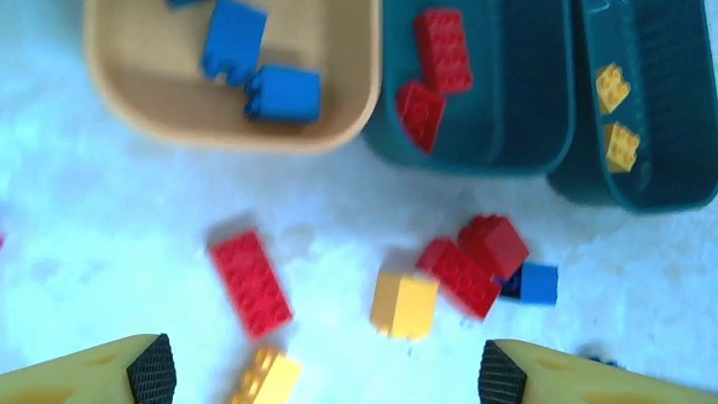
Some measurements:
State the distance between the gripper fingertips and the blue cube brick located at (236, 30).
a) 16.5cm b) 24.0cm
b
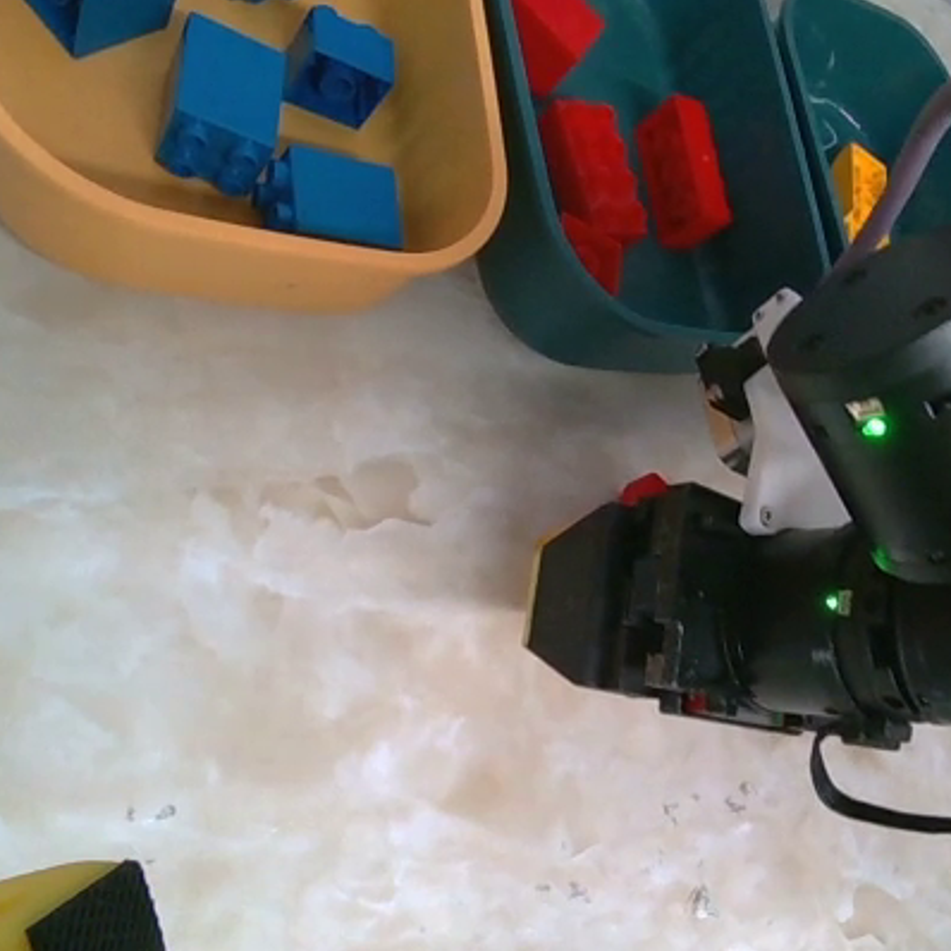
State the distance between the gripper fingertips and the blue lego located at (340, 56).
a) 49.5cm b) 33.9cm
b
